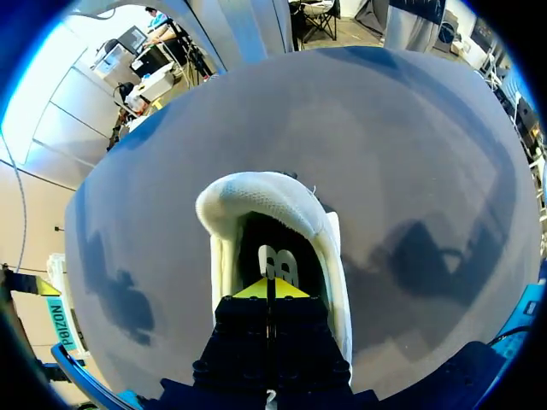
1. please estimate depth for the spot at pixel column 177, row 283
Looks like 0.189 metres.
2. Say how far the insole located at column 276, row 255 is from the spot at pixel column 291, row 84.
I'd say 0.231 metres.
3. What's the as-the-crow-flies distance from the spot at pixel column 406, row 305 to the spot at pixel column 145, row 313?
Roughly 0.346 metres.
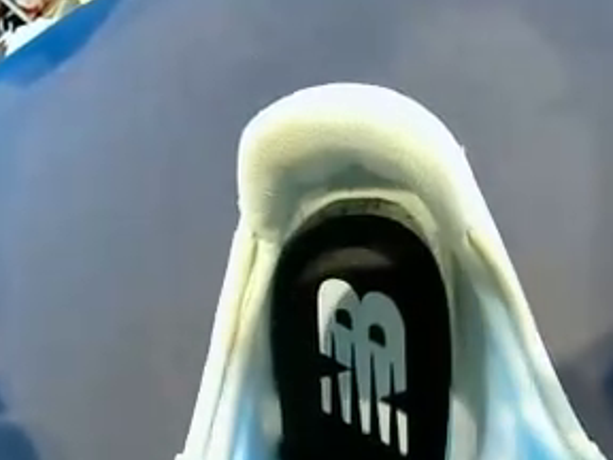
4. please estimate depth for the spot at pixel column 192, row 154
Looks like 0.236 metres.
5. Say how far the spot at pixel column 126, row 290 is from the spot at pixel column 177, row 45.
I'd say 0.155 metres.
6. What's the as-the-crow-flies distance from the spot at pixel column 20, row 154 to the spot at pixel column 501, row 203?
Roughly 0.320 metres.
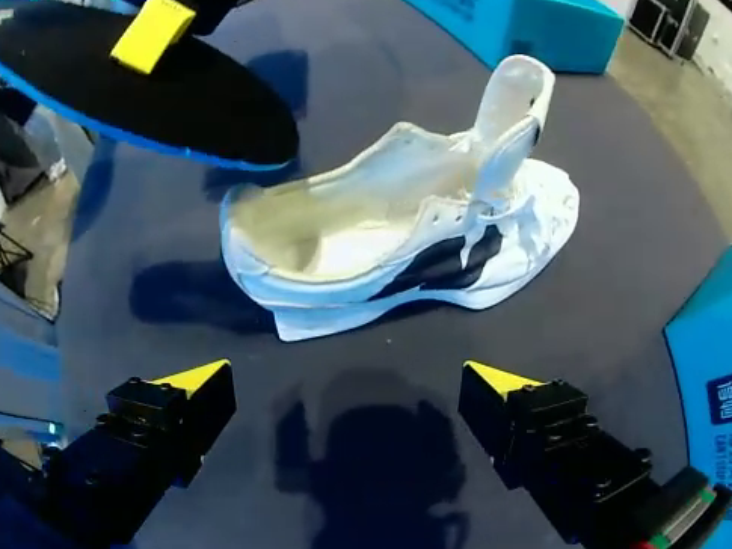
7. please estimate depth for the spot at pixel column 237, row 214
Looks like 0.145 metres.
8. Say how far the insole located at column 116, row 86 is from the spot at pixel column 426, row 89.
I'd say 0.369 metres.
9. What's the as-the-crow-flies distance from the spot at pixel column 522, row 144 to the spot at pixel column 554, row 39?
Roughly 0.417 metres.
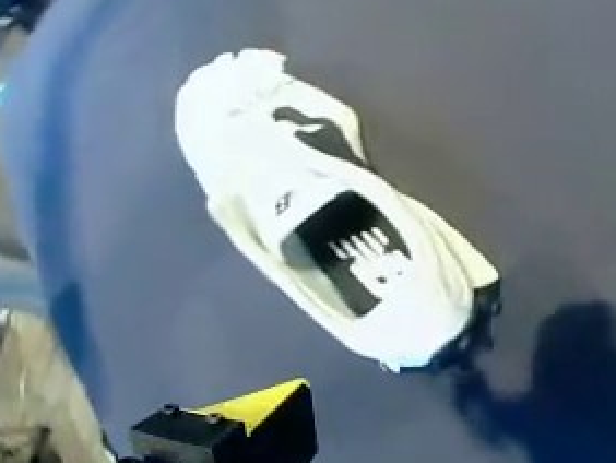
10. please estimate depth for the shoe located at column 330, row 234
Looks like 0.285 metres.
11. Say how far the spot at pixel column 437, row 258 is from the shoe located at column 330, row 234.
I'd say 0.085 metres.
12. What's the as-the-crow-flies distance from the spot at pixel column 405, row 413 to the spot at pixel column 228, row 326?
Roughly 0.156 metres.
